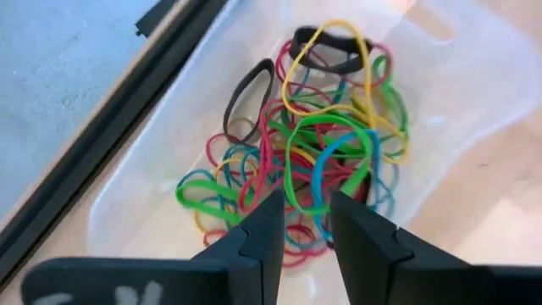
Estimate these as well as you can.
Input: If I'm looking through this camera, how far away is pixel [45, 84]? (in m) Reply in plain English.
Output: 0.206 m, roughly.
Input: Need depth of pixel [188, 16] from the camera. (in m) Reply in plain English.
Output: Around 0.193 m.
Input: Give me the depth of pixel [83, 66]. (in m) Reply in plain English.
Output: About 0.204 m from the camera.
Input: Can you estimate how far pixel [188, 16] is from pixel [312, 107]? (in m) Reply in plain English.
Output: Around 0.109 m, point to point.
Input: At what distance from the camera does pixel [202, 138] appear? (in m) Reply in plain English.
Output: Its depth is about 0.204 m.
Input: How much distance separates the camera from pixel [312, 107]? (in m) Reply in plain English.
Output: Roughly 0.188 m from the viewpoint.
